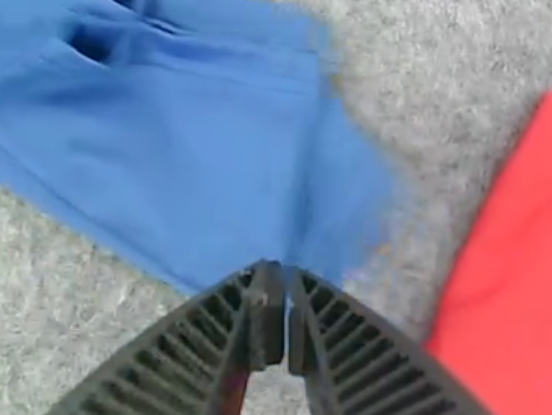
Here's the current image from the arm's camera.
The spot at pixel x=259, y=17 sits 271 millimetres from the camera.
The spot at pixel x=3, y=23 lies at roughly 255 millimetres from the camera.
The camera is separated from the spot at pixel x=501, y=24 by 292 millimetres.
The distance from the camera to the spot at pixel x=162, y=287 comes out to 277 millimetres.
In camera coordinates, the spot at pixel x=194, y=379 has a depth of 101 millimetres.
Looking through the camera, the spot at pixel x=135, y=6 is about 261 millimetres away.
The spot at pixel x=501, y=24 and the spot at pixel x=162, y=287 are 183 millimetres apart.
